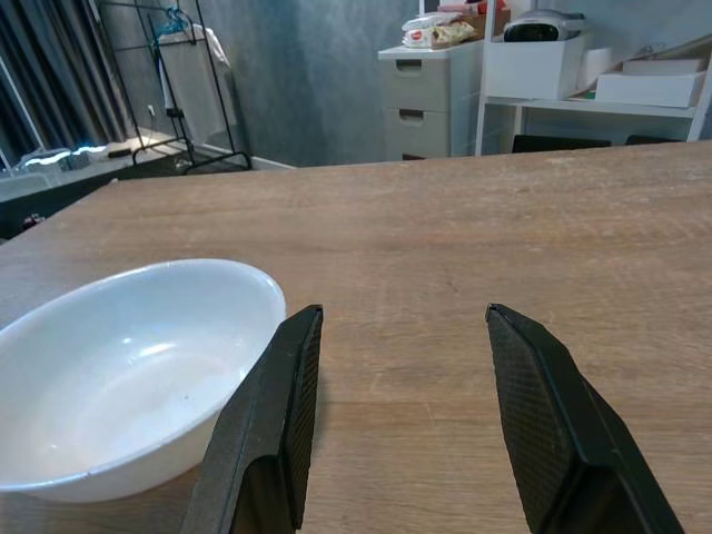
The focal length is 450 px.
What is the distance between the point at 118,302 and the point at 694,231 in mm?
398

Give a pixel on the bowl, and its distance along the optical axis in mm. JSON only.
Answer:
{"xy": [121, 373], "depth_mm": 248}

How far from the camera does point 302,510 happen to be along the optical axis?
75 mm

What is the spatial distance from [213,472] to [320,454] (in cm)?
13.9

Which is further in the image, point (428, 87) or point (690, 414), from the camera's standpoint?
point (428, 87)

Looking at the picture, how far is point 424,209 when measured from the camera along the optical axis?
422 millimetres

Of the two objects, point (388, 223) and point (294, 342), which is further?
point (388, 223)

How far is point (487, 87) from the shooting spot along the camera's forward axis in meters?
1.166

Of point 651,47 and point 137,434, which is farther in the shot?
point 651,47

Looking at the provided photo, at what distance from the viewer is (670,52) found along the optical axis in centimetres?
98.4

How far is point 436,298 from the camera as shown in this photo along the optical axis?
29.1 centimetres

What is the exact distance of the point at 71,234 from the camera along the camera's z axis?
0.466 metres

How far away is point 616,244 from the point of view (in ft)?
1.074

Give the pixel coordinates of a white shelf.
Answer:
(623, 108)

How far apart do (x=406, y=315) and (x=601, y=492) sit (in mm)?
213

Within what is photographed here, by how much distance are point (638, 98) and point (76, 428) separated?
1.103 metres

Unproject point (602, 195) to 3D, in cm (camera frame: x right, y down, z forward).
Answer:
(22.4, -5.8, 41.0)

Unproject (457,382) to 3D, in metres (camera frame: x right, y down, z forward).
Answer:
(0.050, 0.061, 0.222)

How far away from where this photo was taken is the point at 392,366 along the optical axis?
237 mm
